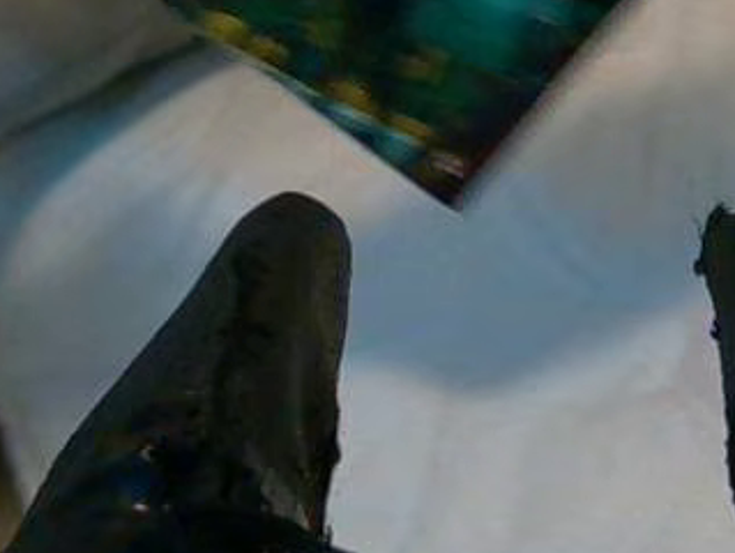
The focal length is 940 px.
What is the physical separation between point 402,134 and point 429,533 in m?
0.129

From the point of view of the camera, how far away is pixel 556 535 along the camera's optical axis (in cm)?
27.9

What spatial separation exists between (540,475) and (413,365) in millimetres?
57

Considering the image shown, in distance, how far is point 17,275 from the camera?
0.398 meters

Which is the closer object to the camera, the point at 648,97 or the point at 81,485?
the point at 81,485

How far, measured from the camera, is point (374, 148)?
0.225 m

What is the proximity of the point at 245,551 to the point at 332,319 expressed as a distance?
32 mm

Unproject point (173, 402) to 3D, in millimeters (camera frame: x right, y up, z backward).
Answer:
(-14, -9, -71)

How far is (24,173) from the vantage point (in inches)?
16.46

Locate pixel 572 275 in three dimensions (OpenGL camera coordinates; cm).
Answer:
(7.2, 0.0, -32.8)

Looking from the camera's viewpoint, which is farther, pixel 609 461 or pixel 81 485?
pixel 609 461

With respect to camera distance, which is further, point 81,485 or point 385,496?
point 385,496

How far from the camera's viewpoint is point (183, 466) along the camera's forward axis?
68 mm

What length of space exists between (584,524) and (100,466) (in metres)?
0.234

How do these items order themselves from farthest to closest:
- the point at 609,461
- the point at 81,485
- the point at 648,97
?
1. the point at 648,97
2. the point at 609,461
3. the point at 81,485

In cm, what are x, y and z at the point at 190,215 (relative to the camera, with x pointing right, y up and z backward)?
(-7.1, 2.5, -38.0)

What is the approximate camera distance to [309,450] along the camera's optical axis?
0.272ft

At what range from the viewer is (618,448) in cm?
28.9

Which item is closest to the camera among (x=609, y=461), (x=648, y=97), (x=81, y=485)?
(x=81, y=485)

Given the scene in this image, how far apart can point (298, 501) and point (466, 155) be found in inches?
6.18

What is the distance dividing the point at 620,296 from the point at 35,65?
0.242 m

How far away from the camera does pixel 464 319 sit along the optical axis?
32.6cm

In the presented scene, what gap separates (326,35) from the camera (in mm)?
214
